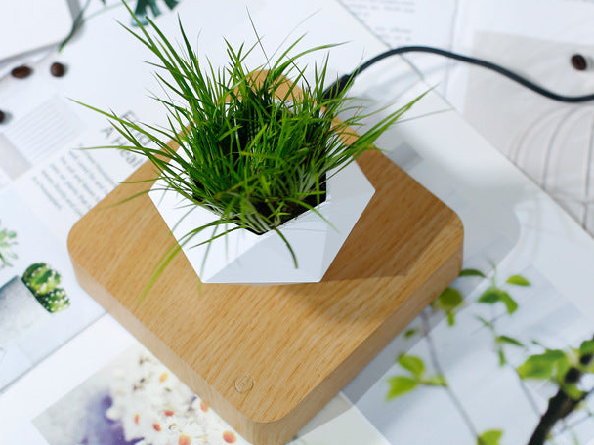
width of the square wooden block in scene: 128 mm
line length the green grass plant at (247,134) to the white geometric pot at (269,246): 46 mm
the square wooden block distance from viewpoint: 499 mm
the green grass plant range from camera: 458 mm
